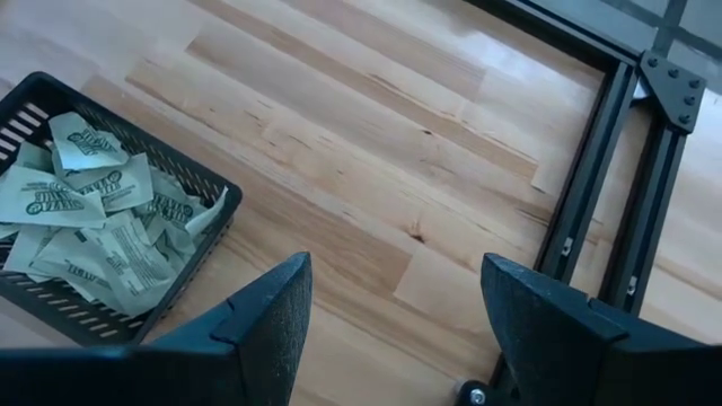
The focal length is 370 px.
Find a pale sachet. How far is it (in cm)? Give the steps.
Pixel: (38, 202)
Edge pixels: (51, 224), (54, 176)
Size in the image = √((54 − 51)² + (224 − 176)²) = 48 px
Physical size ≈ 3.0 cm
Depth = focal length × physical size ÷ size in the image = 370 × 3.0 ÷ 48 = 23.1 cm
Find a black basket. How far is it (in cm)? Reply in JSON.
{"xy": [41, 99], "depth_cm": 23.2}
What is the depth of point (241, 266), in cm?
26.1
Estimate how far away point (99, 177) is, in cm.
22.9
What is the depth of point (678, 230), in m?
0.304
